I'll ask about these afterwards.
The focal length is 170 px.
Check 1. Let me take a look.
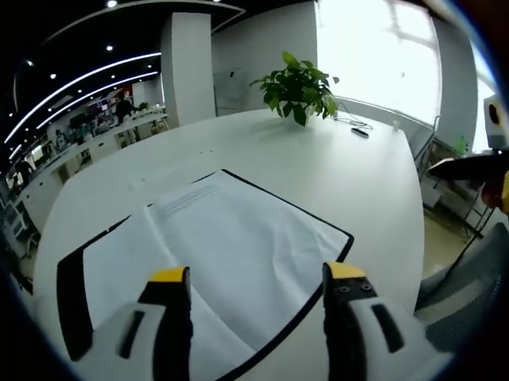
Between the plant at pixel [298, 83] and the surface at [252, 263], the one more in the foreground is the surface at [252, 263].
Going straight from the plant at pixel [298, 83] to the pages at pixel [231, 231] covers 0.7 m.
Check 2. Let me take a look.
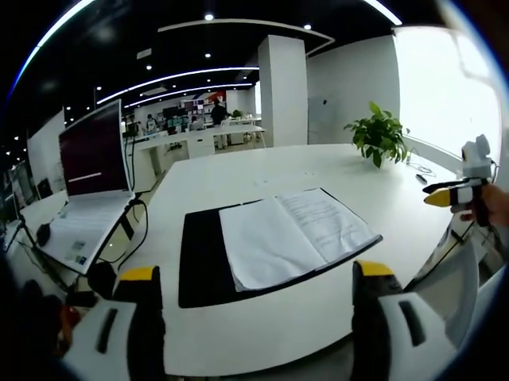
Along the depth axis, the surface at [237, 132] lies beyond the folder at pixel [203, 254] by 2.1 m.
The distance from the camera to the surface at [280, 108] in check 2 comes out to 2.7 m.
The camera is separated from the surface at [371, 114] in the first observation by 1.6 m.
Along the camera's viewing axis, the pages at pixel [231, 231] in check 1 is 0.2 m out.
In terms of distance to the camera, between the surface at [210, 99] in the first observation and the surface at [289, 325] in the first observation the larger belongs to the surface at [210, 99] in the first observation.
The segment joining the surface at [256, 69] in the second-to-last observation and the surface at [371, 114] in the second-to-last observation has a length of 2.0 m.
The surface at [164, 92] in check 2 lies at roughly 4.9 m from the camera.
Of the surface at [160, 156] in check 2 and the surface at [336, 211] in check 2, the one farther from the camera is the surface at [160, 156] in check 2.
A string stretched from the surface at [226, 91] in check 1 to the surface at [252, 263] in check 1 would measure 3.6 m.
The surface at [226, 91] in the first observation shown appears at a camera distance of 3.0 m.
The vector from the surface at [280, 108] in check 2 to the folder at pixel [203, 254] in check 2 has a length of 2.9 m.
